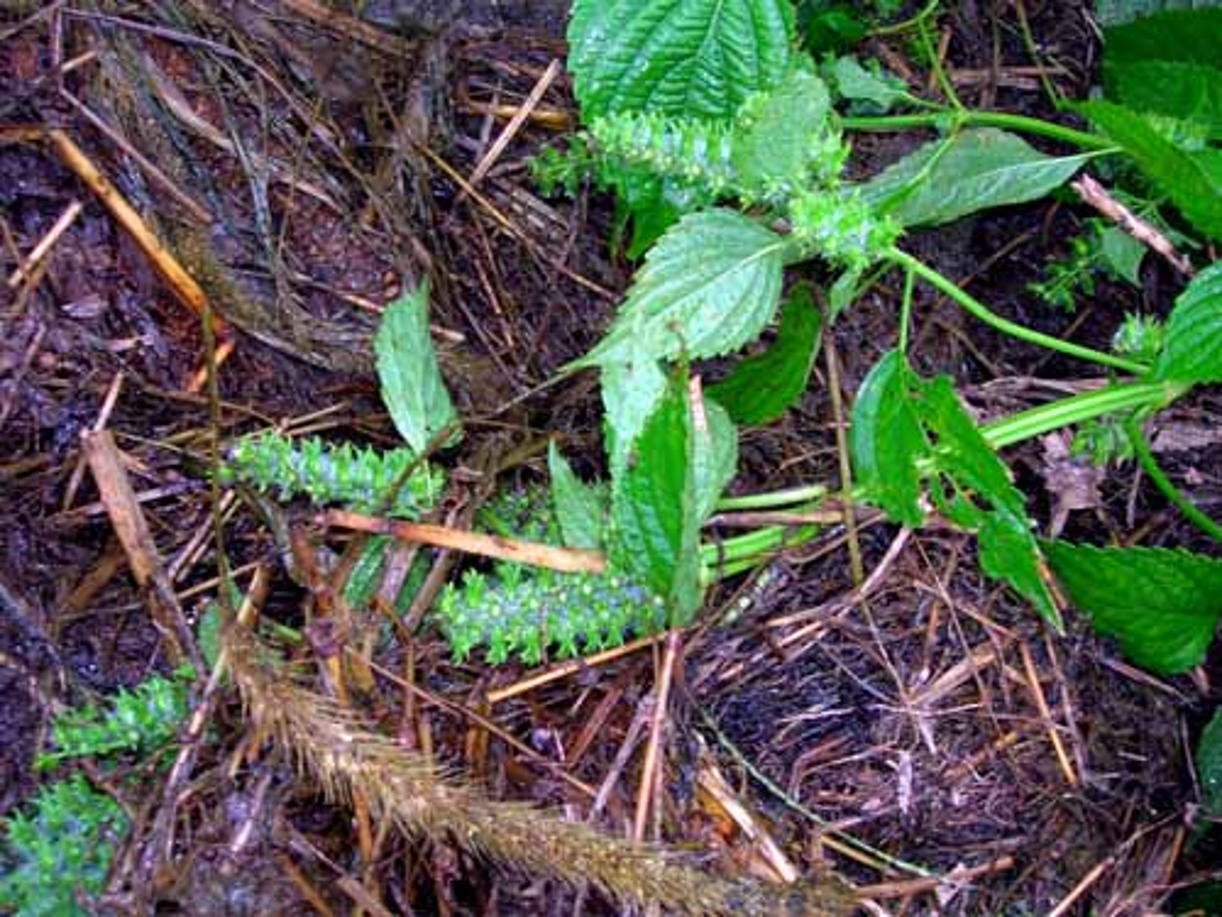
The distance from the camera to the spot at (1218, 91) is 0.49m.
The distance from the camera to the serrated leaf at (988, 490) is 0.43m.
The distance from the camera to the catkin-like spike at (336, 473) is 0.43m.
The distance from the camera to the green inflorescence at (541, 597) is 0.42m.
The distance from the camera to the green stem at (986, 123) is 0.49m.
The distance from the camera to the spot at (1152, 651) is 0.45m.
